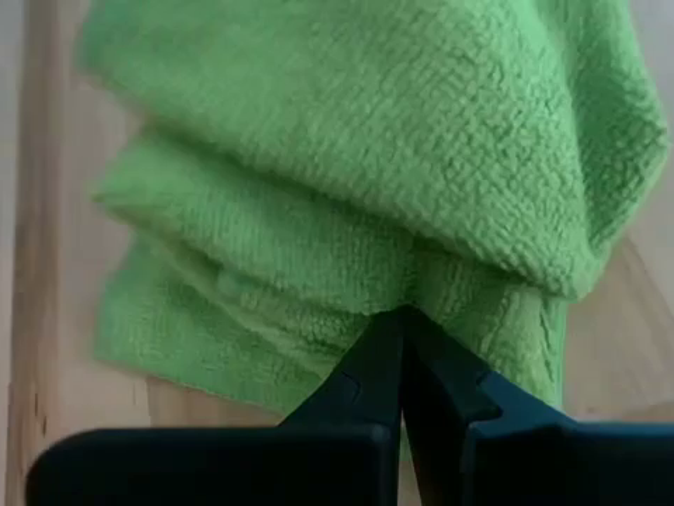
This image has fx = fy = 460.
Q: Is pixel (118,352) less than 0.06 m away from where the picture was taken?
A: No
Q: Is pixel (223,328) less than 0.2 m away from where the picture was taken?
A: Yes
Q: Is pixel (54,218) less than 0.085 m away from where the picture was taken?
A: No
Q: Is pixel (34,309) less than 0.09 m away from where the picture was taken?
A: No
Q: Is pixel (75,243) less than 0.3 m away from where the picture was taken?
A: Yes
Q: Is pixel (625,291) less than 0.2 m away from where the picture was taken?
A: Yes
